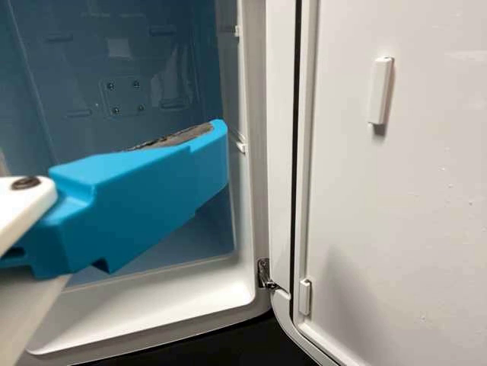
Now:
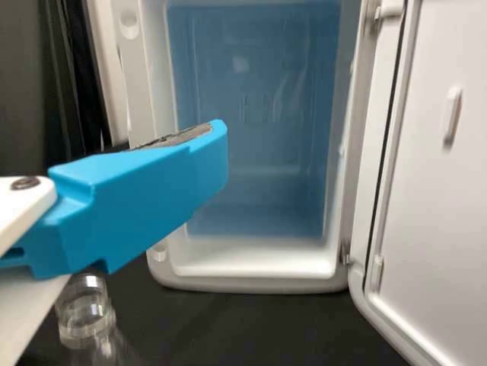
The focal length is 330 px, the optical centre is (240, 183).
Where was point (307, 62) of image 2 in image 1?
[182, 33]
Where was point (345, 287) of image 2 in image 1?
[269, 309]
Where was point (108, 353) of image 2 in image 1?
out of view
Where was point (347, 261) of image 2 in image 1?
[267, 281]
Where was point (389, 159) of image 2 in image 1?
[303, 155]
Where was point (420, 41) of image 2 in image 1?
out of view
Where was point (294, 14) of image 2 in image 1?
out of view
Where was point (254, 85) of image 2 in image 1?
[117, 67]
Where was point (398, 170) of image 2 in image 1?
[316, 167]
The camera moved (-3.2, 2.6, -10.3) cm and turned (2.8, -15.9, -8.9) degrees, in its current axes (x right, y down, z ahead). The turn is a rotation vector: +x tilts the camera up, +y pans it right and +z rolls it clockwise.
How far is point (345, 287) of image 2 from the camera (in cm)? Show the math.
Match in image 1: (269, 309)
Lens distortion: small
Corrected for the turn = (269, 309) rotated by (-2.8, 15.9, 8.9) degrees = (344, 347)
Parallax in y = 347 − 287 = 60 px
Pixels from centre = 347 − 183 = 164 px
Depth = (focal length × move down − pixels from centre × move ahead) / parallax = (330 × 2.6 − 164 × (-10.3)) / 60 = (858 − (-1689.2)) / 60 = 2547.2 / 60 = 42.5 cm
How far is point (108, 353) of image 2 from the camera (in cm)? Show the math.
Match in image 1: out of view, so can't triangulate
Depth ≈ 25.1 cm
